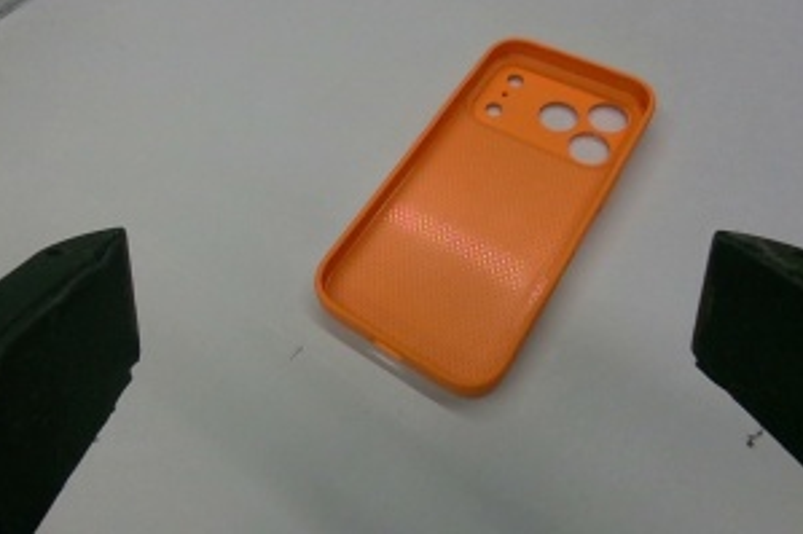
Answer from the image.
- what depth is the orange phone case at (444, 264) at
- 219 mm.
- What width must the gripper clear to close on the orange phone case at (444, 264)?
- 76 mm.
